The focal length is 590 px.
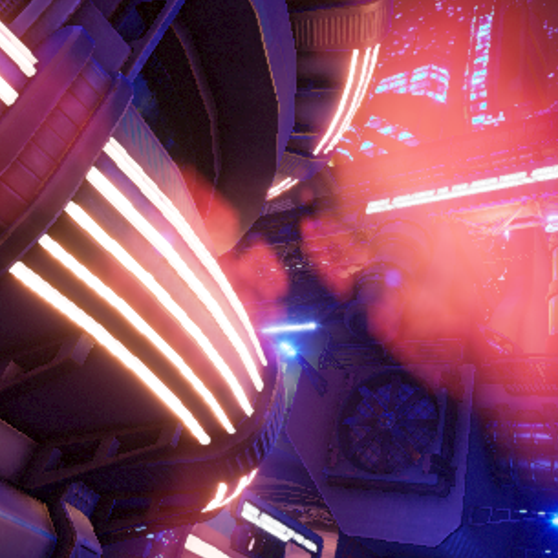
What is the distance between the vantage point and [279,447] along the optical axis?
2939 cm

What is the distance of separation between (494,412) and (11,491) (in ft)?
66.0

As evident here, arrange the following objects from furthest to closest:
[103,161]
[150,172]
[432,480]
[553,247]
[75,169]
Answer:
[553,247], [432,480], [150,172], [103,161], [75,169]

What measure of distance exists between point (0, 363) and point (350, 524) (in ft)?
62.6

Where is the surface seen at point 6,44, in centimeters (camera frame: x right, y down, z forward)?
(-93, -81, 201)

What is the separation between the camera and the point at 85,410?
3.00m

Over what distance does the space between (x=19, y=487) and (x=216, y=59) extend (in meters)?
3.44

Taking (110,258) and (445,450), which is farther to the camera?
(445,450)

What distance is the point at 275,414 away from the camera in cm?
365

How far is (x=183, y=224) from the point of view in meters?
2.80

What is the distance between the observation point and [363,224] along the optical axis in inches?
2255

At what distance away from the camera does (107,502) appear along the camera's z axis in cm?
413

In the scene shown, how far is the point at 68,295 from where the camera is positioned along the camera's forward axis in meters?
2.32

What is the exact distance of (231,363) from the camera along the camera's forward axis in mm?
3103

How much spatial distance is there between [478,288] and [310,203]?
20182mm

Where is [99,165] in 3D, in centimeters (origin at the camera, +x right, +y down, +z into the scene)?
(-69, -44, 228)

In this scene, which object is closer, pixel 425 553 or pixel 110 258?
pixel 110 258

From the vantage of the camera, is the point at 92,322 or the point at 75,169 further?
the point at 92,322

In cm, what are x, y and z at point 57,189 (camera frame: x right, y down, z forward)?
(-76, -31, 203)

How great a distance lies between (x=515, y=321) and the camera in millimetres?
51714

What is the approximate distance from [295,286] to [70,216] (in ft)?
125

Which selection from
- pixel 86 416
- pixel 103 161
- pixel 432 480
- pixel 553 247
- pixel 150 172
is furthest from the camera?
pixel 553 247

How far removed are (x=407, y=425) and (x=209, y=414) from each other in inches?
702
